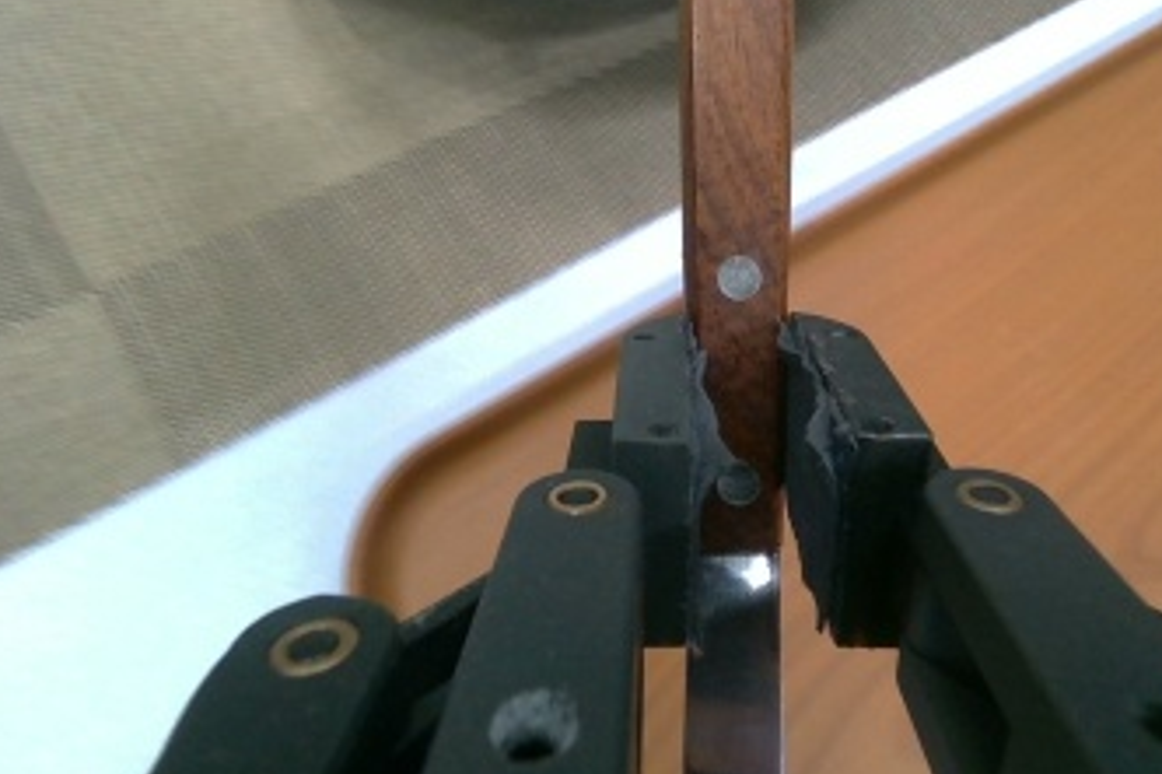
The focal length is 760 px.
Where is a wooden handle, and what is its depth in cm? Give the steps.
Location: (726, 236)
Endpoints: (684, 252), (785, 252)
Size in the image = 785 - 684 = 101 px
Real size ≈ 1.3 cm
Depth = focal length × real size / size in the image = 760 × 1.3 / 101 = 9.8 cm
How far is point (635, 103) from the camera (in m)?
0.226
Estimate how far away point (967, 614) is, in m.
0.062
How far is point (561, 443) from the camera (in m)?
0.186
